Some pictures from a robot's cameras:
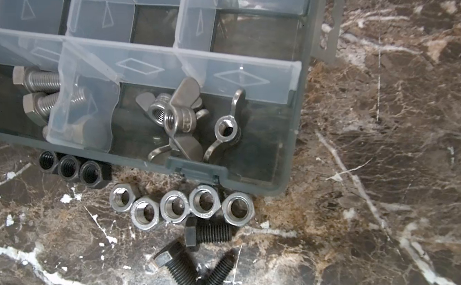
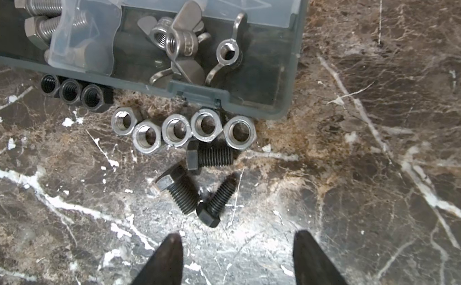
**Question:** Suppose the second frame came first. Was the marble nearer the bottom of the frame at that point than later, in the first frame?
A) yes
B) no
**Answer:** B) no

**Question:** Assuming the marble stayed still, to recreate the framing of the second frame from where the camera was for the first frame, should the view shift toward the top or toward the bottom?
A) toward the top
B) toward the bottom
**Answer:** B) toward the bottom

